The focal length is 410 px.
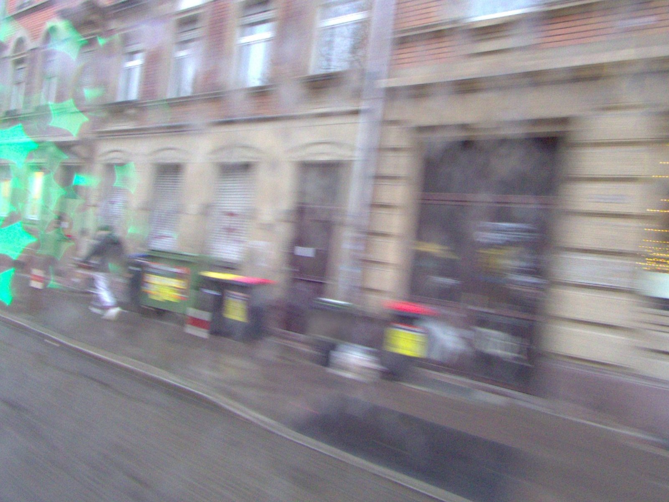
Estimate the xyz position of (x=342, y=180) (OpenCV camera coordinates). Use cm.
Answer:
(15, -144, 881)

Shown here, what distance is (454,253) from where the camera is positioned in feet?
21.2

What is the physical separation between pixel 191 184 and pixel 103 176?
334 cm

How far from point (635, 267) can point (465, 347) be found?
91.9 inches

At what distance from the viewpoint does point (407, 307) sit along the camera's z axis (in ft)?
18.7

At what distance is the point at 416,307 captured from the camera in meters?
6.11

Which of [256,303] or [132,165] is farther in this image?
[132,165]

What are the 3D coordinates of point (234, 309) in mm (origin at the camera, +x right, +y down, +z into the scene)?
(-1697, 961, 6903)

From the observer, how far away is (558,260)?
578 centimetres

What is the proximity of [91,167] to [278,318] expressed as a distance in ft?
23.0

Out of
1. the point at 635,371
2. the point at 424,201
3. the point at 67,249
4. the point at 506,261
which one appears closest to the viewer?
the point at 635,371

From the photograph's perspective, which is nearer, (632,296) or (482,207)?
(632,296)

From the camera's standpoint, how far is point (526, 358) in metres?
5.87

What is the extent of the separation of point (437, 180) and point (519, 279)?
74.7 inches

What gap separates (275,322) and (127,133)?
246 inches

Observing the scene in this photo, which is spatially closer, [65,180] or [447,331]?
[447,331]

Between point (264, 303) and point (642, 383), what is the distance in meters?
5.34

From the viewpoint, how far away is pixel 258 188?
7841 millimetres

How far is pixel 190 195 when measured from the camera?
8746 millimetres

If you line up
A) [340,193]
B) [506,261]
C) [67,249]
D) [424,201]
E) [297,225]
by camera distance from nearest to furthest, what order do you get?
[506,261] → [424,201] → [297,225] → [340,193] → [67,249]

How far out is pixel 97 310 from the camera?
7.56m

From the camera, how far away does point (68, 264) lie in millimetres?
10838

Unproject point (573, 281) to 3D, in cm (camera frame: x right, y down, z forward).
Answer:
(299, 38, 532)
